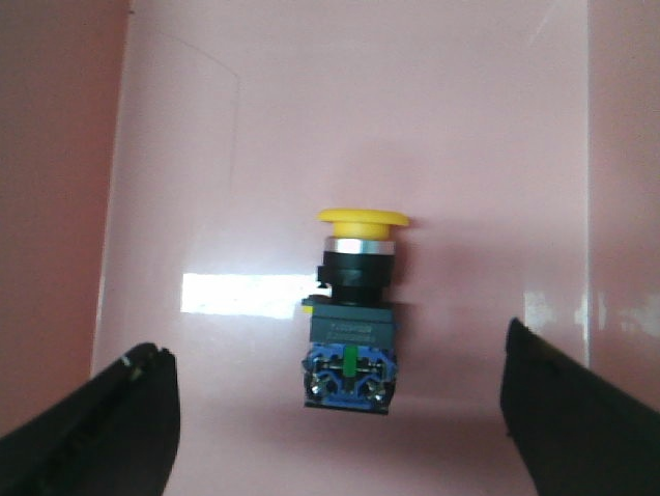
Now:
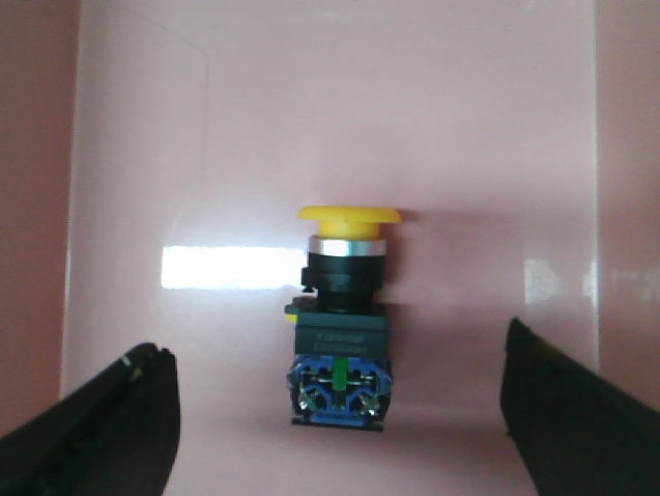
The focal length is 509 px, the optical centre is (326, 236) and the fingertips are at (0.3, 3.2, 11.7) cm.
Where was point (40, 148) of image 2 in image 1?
[84, 157]
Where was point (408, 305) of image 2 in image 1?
[413, 305]
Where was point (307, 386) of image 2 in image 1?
[319, 372]
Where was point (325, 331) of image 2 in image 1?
[338, 322]
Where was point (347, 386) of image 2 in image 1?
[356, 373]
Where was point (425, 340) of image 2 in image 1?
[428, 339]
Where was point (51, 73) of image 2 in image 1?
[97, 89]
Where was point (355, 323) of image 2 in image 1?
[365, 315]
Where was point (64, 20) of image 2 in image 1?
[111, 42]
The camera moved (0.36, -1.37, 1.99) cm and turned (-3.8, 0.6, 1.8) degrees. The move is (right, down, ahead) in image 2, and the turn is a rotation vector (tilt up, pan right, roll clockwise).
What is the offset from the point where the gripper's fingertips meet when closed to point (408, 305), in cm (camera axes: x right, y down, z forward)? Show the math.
Same point in image 1: (413, 305)
Lens distortion: small
Without the rotation = (413, 305) rotated by (3.8, -0.6, -1.8) degrees = (409, 268)
Shift in y = 268 − 305 = -37 px
Pixels from centre = 268 − 236 = 32 px
Depth = (focal length × move down − pixels from centre × move ahead) / shift = (509 × (-1.37) − 32 × 1.99) / (-37) = (-697.33 − 63.68) / (-37) = -761.01 / (-37) = 20.6 cm
Right of the camera = (x − centre x) × depth / focal length = (408 − 326) × 20.6 / 509 = 3.3 cm
Down from the camera = (y − centre y) × depth / focal length = (305 − 236) × 20.6 / 509 = 2.8 cm
From the fingertips = (right, down, depth) − fingertips = (3.3, 2.8, 20.6) − (0.3, 3.2, 11.7) = (3.0, -0.4, 8.9) cm
Between the fingers? no
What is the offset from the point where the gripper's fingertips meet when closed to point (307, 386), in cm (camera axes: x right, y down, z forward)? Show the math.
Same point in image 1: (319, 372)
Lens distortion: small
Without the rotation = (319, 372) rotated by (3.8, -0.6, -1.8) degrees = (318, 337)
Shift in y = 337 − 386 = -49 px
Pixels from centre = 337 − 236 = 101 px
Depth = (focal length × move down − pixels from centre × move ahead) / shift = (509 × (-1.37) − 101 × 1.99) / (-49) = (-697.33 − 200.99) / (-49) = -898.32 / (-49) = 18.3 cm
Right of the camera = (x − centre x) × depth / focal length = (307 − 326) × 18.3 / 509 = -0.7 cm
Down from the camera = (y − centre y) × depth / focal length = (386 − 236) × 18.3 / 509 = 5.4 cm
From the fingertips = (right, down, depth) − fingertips = (-0.7, 5.4, 18.3) − (0.3, 3.2, 11.7) = (-1.0, 2.2, 6.6) cm
Between the fingers? no
